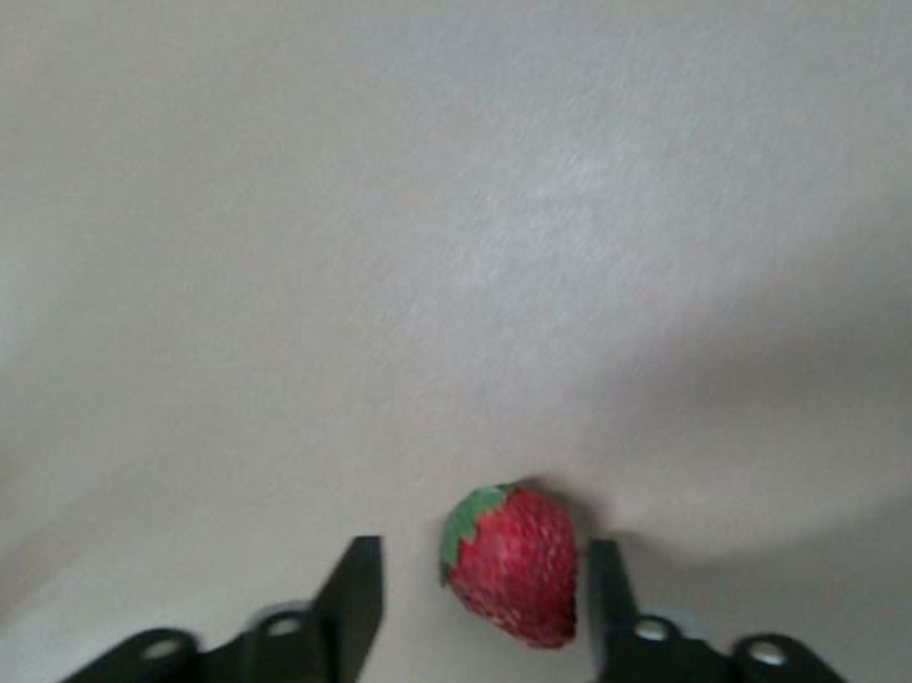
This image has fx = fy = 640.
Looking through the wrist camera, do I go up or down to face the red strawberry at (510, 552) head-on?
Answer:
Up.
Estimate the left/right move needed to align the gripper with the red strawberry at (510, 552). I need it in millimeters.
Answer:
Right by 6 mm.
